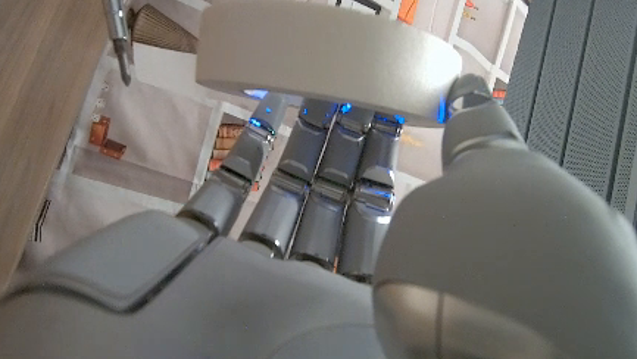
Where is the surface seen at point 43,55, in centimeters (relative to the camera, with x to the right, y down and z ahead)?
(-33.6, -14.0, 41.0)

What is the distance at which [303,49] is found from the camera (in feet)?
0.308

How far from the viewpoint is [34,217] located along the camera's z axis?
517mm

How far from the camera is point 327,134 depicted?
138 mm

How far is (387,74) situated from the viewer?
0.310 ft

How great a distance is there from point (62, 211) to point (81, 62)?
0.736 ft

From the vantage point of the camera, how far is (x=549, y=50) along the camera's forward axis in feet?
5.346

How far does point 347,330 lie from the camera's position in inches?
2.40

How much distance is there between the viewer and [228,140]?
24.72 inches

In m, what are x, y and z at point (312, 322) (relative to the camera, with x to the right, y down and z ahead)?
(-0.001, 0.025, 0.061)

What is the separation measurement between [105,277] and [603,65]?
6.039 feet

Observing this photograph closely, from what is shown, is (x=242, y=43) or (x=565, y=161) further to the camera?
(x=565, y=161)

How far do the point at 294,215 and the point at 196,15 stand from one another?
60.7 cm

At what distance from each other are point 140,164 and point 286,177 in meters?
0.545

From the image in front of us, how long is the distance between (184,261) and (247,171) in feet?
0.193

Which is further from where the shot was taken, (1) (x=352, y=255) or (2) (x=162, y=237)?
(1) (x=352, y=255)

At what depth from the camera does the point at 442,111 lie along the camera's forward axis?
0.107 m

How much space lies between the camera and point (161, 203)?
1.946 ft

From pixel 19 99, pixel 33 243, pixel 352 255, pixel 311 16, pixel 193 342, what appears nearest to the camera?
pixel 193 342

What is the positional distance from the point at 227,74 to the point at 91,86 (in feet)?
1.910

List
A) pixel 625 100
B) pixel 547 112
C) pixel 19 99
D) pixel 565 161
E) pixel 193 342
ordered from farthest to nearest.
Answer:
1. pixel 547 112
2. pixel 565 161
3. pixel 625 100
4. pixel 19 99
5. pixel 193 342

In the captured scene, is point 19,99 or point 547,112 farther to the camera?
point 547,112

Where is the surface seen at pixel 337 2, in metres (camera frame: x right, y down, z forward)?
(0.041, -0.343, 0.691)
